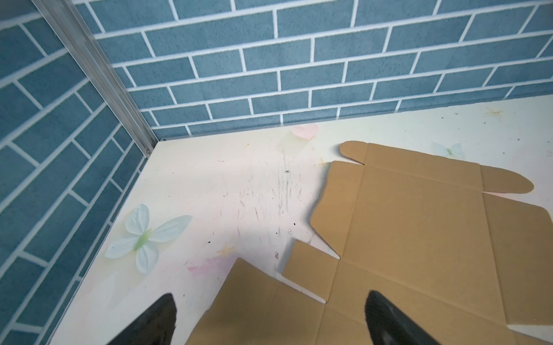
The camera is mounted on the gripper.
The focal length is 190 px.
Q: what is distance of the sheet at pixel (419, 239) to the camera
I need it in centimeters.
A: 22.2
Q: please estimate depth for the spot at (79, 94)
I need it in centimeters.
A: 32.5
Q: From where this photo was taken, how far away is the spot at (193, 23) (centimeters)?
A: 31.5
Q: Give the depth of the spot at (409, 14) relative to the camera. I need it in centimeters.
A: 30.1
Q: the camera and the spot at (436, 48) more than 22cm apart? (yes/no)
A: yes
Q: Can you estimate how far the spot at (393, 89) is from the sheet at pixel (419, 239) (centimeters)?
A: 29.2
